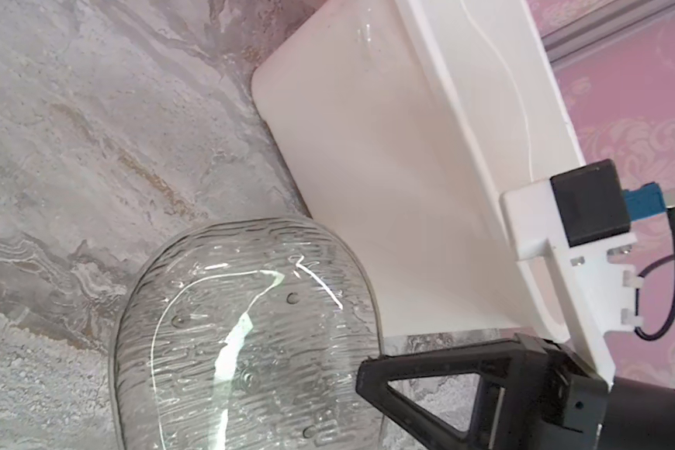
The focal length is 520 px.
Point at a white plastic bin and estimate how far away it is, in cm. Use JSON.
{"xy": [409, 102], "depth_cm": 38.0}
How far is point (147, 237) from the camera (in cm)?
38.6
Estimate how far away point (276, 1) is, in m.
0.54
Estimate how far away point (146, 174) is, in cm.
39.5
